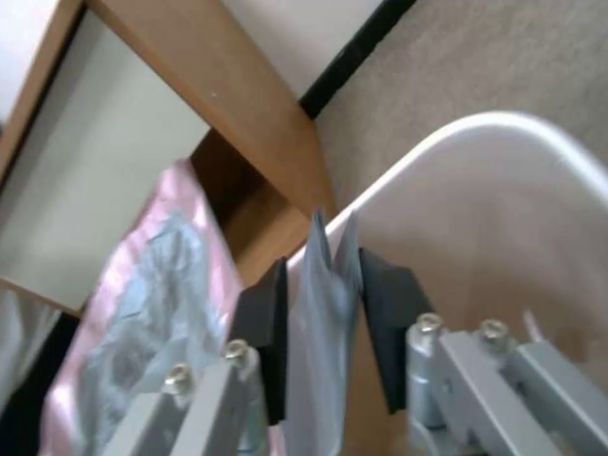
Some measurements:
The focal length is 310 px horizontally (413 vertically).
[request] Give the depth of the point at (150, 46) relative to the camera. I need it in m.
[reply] 0.336 m
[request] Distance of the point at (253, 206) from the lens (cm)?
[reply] 64.4 cm
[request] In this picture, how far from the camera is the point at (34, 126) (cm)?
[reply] 33.6 cm
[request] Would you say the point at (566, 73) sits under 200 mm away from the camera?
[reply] no
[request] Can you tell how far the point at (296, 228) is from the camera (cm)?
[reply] 52.8 cm
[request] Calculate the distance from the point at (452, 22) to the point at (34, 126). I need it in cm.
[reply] 64.1 cm
